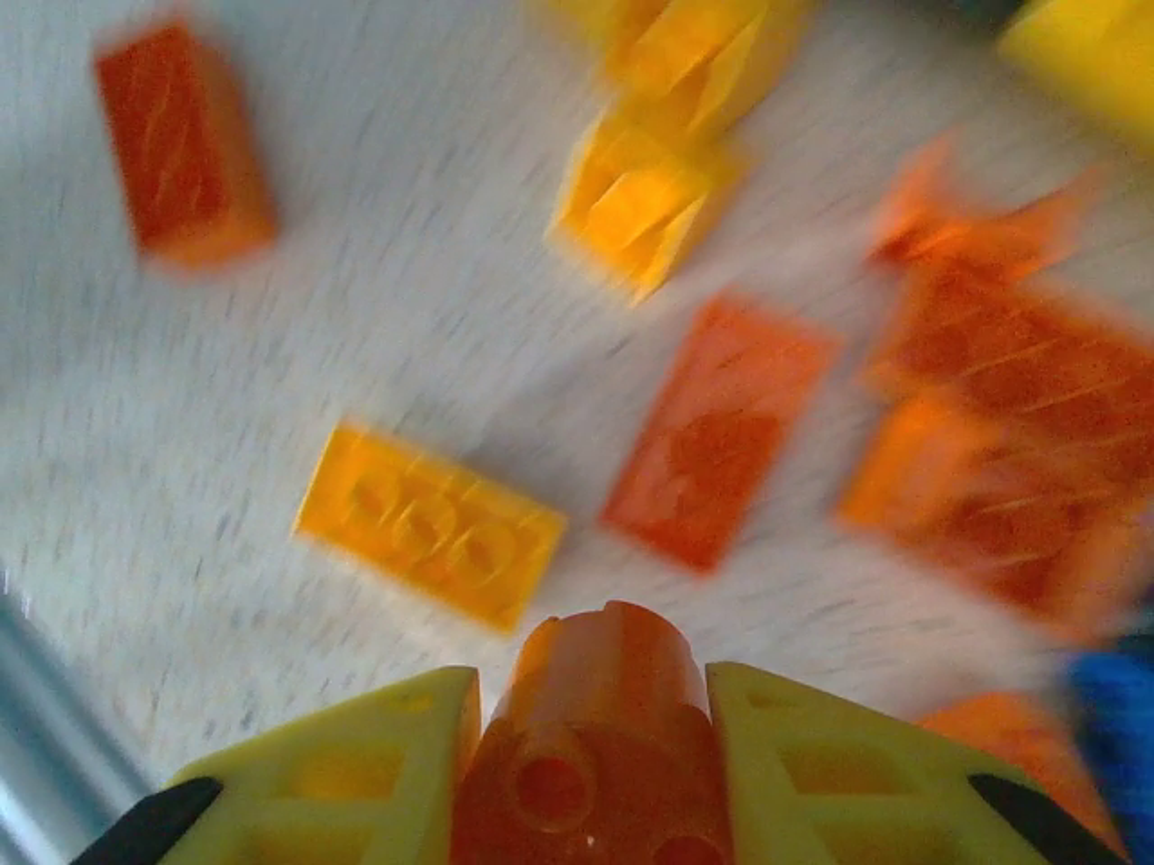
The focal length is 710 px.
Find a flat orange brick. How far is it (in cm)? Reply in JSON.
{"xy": [722, 433], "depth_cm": 16.9}
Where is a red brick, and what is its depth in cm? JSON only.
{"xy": [181, 136], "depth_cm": 18.9}
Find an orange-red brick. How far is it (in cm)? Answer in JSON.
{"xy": [592, 748], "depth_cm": 7.1}
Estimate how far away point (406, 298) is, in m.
0.20
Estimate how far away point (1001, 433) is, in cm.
14.8
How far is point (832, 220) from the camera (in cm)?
17.6
